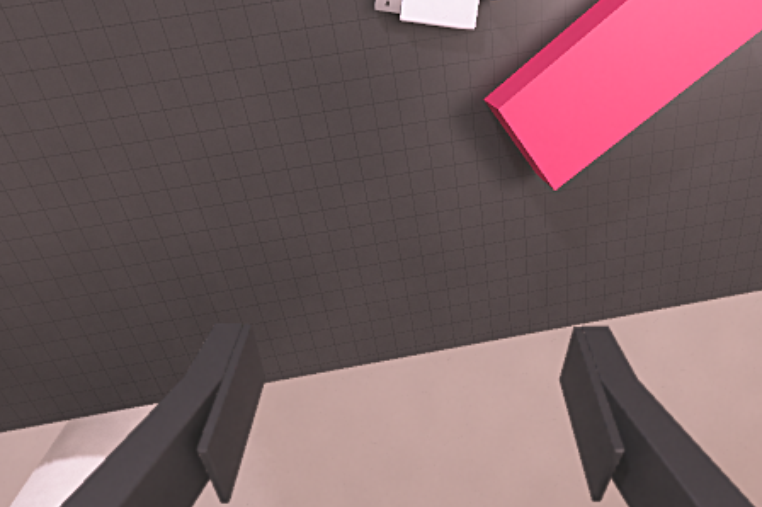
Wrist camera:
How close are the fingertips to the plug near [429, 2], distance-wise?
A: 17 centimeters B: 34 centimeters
A
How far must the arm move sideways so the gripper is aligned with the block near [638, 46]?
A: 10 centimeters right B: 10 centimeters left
A
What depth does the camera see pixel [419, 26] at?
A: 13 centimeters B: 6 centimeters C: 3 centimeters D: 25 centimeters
D
